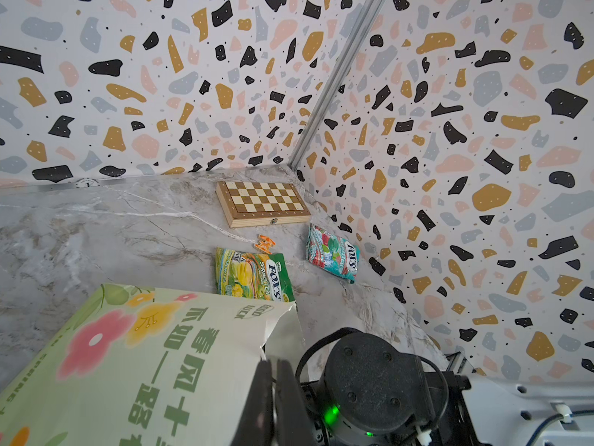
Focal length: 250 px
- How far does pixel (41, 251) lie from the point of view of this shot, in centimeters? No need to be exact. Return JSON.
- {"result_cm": 37}
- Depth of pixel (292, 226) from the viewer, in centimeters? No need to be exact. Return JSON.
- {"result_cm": 69}
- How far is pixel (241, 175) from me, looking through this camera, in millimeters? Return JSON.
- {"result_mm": 717}
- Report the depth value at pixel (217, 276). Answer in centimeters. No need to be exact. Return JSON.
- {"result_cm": 47}
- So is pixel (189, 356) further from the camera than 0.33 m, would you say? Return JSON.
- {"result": false}
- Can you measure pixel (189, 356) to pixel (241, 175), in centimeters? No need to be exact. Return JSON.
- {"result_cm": 59}
